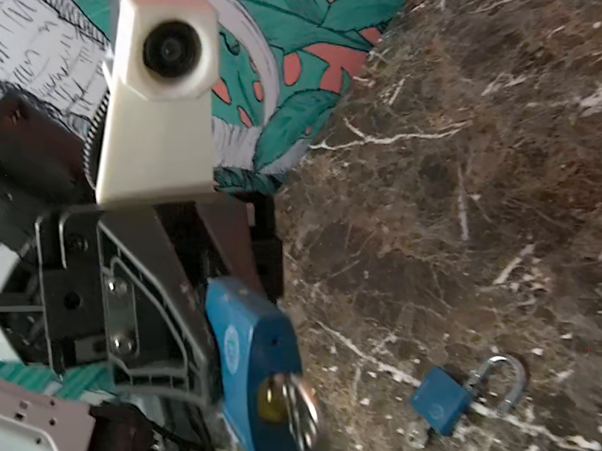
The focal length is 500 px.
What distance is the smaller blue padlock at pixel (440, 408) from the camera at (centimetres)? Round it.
38 cm
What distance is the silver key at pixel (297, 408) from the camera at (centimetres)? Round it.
12 cm
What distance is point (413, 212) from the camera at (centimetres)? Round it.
53 cm
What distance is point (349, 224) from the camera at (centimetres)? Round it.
60 cm
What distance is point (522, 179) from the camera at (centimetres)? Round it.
45 cm
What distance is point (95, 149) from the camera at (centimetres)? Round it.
21 cm
